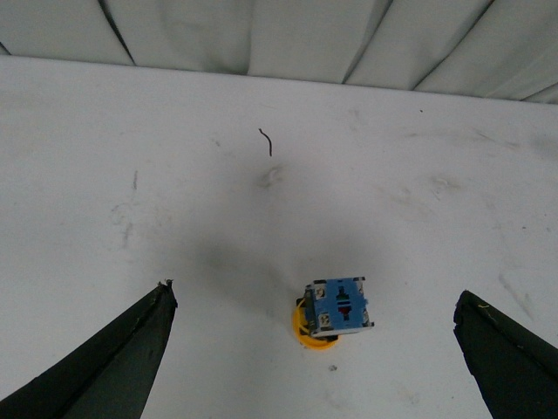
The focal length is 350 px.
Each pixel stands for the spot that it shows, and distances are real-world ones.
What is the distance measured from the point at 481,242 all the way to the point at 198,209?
26.0 centimetres

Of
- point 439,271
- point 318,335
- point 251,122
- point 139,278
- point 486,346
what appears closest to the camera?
point 486,346

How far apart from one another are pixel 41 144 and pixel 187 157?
131 mm

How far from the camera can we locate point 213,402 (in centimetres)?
23.4

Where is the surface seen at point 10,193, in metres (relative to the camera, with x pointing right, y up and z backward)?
(-0.224, 0.017, -0.286)

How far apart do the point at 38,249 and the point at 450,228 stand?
35.2cm

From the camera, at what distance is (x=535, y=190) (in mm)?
359

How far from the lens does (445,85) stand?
1.263 feet

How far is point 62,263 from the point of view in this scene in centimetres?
26.5

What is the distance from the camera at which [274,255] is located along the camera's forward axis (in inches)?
11.36

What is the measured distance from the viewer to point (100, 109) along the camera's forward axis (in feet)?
1.100

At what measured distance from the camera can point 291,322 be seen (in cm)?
26.5

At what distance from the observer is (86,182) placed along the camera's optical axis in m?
0.299

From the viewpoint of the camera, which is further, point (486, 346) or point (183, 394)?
point (183, 394)

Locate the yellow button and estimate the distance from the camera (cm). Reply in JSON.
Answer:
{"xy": [336, 311], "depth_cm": 19.9}

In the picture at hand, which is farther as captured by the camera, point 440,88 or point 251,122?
point 440,88

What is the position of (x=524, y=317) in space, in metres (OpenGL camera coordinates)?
(0.208, -0.087, -0.292)

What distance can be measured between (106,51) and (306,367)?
1.128 ft
